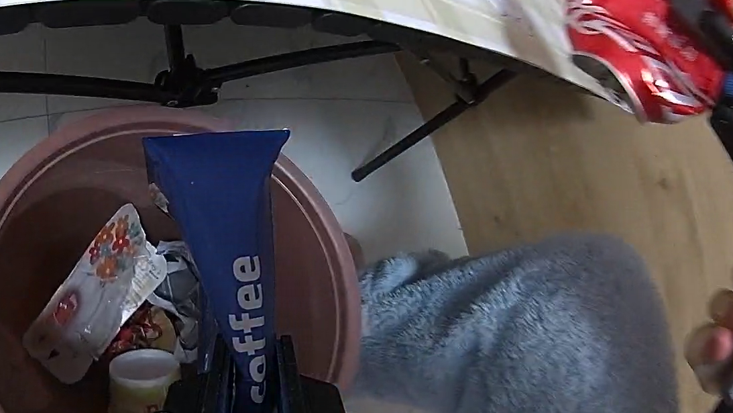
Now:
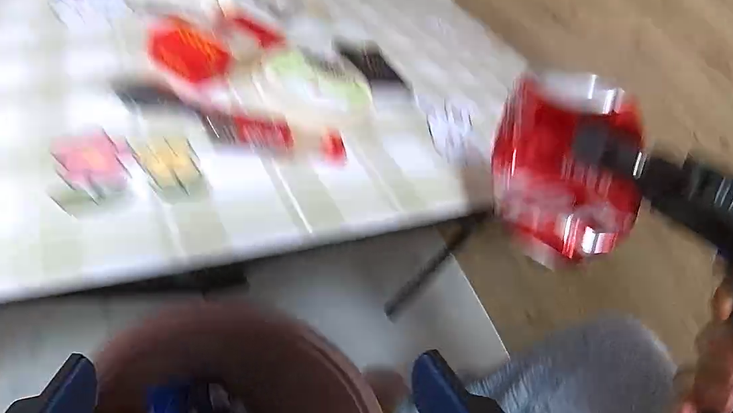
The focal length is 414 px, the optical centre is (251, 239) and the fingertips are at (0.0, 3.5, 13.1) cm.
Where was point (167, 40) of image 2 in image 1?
out of view
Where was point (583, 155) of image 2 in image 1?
[678, 9]
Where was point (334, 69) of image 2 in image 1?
out of view
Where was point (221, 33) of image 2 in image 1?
out of view
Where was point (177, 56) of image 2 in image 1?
out of view
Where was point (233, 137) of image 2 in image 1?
out of view
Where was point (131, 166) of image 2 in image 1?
out of view
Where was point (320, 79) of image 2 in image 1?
out of view
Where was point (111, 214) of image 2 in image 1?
out of view
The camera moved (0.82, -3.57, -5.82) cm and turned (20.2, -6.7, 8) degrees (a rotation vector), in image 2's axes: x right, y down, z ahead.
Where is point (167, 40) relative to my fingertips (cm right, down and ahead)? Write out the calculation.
In image 1: out of view, so can't triangulate
Depth ~ 24.7 cm
Right of the camera ~ -5.5 cm
Down from the camera ~ -13.1 cm
Offset = (right, down, depth) - fingertips = (-5.5, -13.1, 24.7) - (0.0, 3.5, 13.1) = (-5.5, -16.6, 11.6) cm
Between the fingers? no
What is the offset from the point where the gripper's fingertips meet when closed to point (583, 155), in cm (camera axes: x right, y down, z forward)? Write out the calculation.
In image 1: (678, 9)
Lens distortion: too large to triangulate
Depth ~ 14.9 cm
Right of the camera ~ 16.1 cm
Down from the camera ~ -4.0 cm
Offset = (right, down, depth) - fingertips = (16.1, -4.0, 14.9) - (0.0, 3.5, 13.1) = (16.1, -7.5, 1.8) cm
Between the fingers? no
